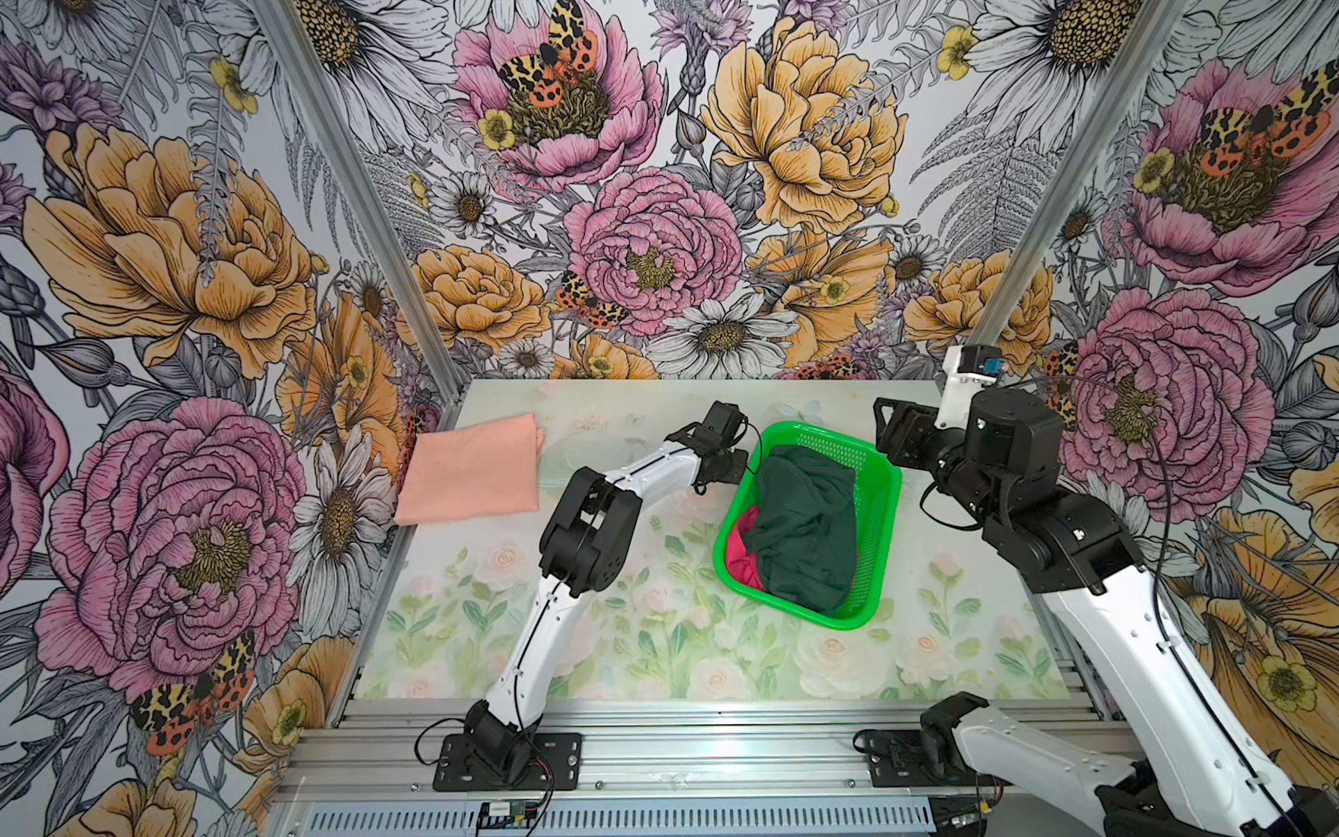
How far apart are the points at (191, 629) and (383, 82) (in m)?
0.787
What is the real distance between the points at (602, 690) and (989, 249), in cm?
105.6
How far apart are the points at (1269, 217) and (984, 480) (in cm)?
50.2
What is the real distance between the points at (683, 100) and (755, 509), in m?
0.692
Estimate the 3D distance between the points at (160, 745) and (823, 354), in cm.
121.1
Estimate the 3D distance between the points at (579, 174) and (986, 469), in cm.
78.4
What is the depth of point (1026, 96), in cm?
82.5
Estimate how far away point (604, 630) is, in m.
0.887
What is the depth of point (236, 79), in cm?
66.8
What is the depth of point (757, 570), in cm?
88.6
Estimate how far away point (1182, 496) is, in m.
0.719
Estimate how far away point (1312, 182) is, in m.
0.569
